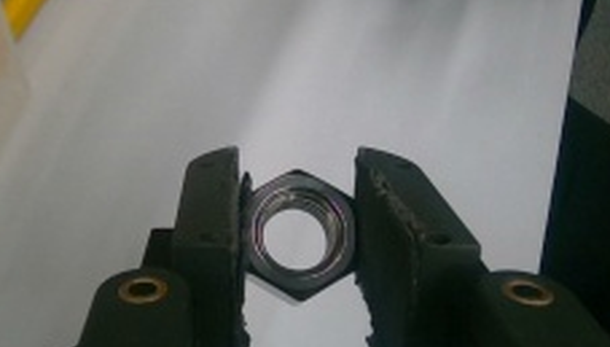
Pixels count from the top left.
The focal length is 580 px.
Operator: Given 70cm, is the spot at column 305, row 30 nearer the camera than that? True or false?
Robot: true
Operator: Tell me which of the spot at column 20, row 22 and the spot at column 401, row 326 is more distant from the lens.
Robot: the spot at column 20, row 22
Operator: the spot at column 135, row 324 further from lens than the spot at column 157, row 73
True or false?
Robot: false
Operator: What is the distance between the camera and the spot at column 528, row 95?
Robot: about 34.2cm
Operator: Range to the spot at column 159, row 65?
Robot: about 30.2cm
